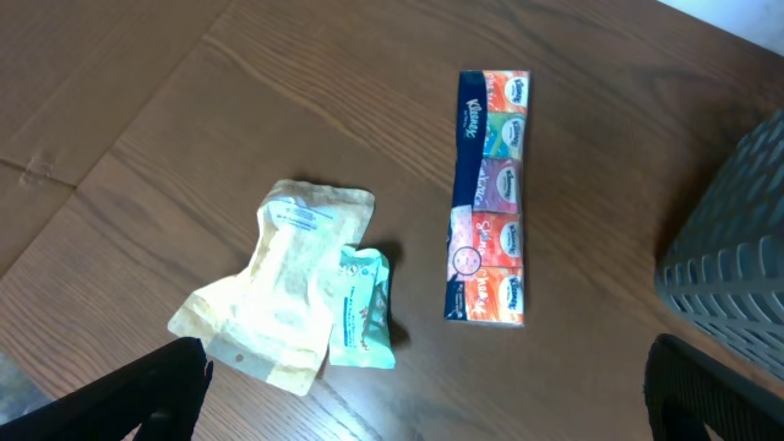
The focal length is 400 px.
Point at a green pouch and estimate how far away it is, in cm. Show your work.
Pixel: (360, 348)
Edges: (362, 250), (362, 366)
Apparent span = 366 - 250 = 116 px
Physical span ≈ 11.7 cm
Distance = focal length × physical span / apparent span = 400 × 11.7 / 116 = 40.3 cm
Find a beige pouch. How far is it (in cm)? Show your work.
Pixel: (257, 316)
Edges: (234, 366), (318, 185)
Apparent span = √((318 - 234)² + (366 - 185)²) = 200 px
Physical span ≈ 21.0 cm
Distance = focal length × physical span / apparent span = 400 × 21.0 / 200 = 42.0 cm
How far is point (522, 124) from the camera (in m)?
0.410
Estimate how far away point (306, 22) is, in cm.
53.5
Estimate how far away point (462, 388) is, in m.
0.414
